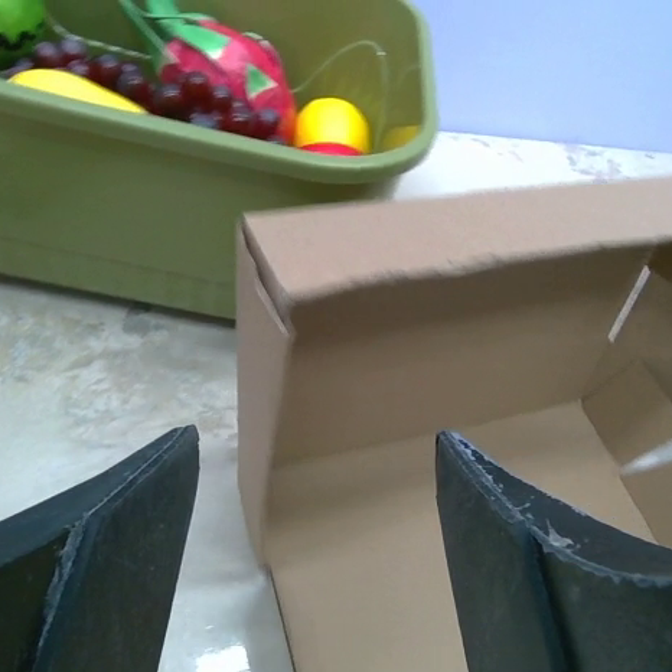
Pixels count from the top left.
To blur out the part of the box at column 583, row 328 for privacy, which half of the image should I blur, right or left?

right

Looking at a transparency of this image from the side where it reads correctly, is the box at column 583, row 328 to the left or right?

right

